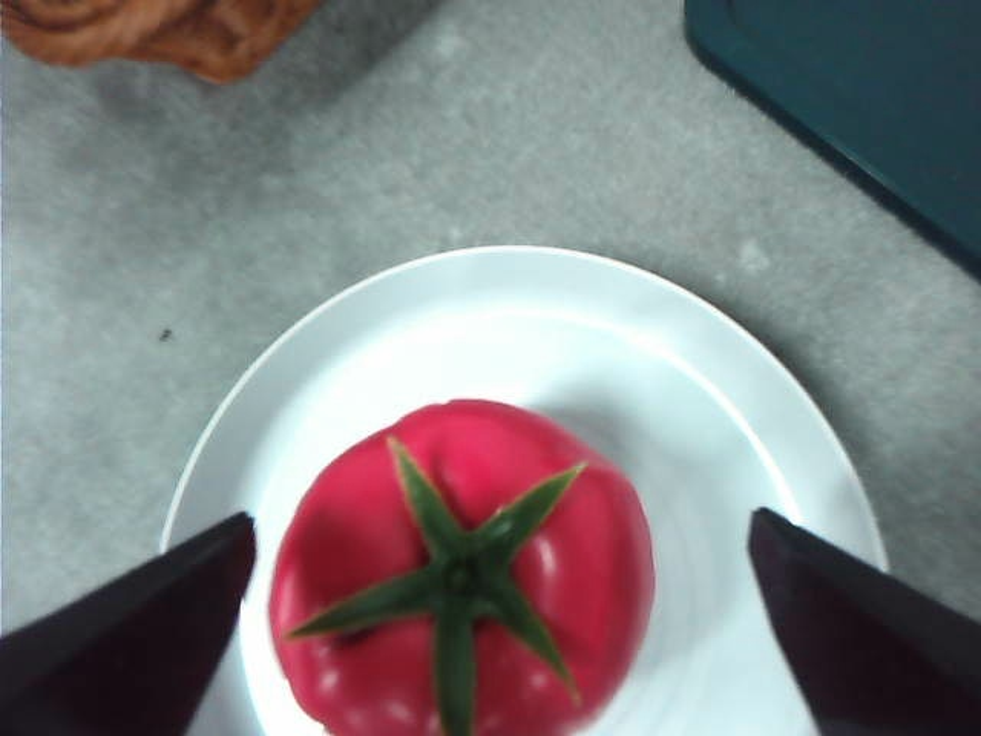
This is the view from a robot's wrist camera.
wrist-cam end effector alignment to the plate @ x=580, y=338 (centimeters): right: 2.1, up: 0.9
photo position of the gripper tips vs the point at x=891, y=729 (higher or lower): higher
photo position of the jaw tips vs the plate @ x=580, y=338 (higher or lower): lower
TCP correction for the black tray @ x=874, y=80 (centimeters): right: 10.3, up: 7.6
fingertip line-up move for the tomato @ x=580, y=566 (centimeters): right: 1.3, down: 0.6
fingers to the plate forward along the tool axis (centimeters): 8.0
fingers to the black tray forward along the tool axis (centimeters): 10.5
